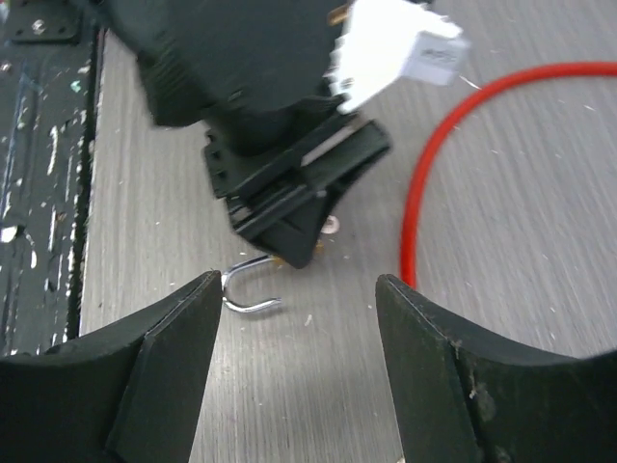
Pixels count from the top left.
The difference in camera distance, the point at x=166, y=266 minus the point at x=401, y=16, is 5.0 in.
The difference in camera distance, the point at x=602, y=51 minus the point at x=361, y=265, is 3.9 in.
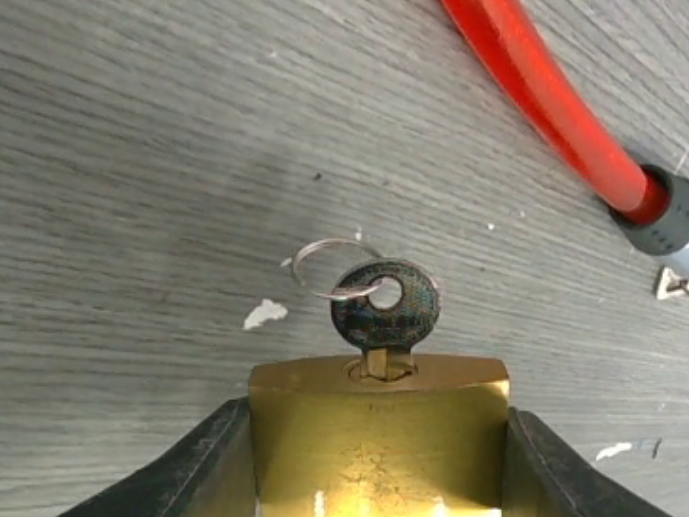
The difference in camera distance, the point at x=648, y=461 minus the point at x=474, y=353, is 5.9 in.
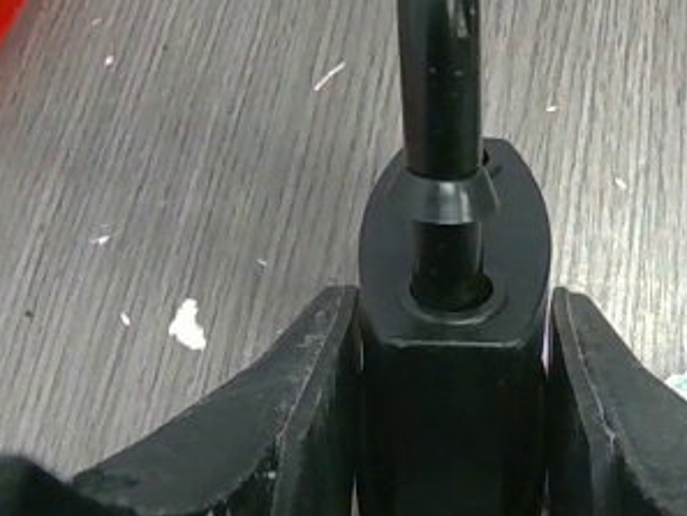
The difference in camera distance, the point at x=632, y=40 minus the point at x=278, y=415, is 4.6 in.
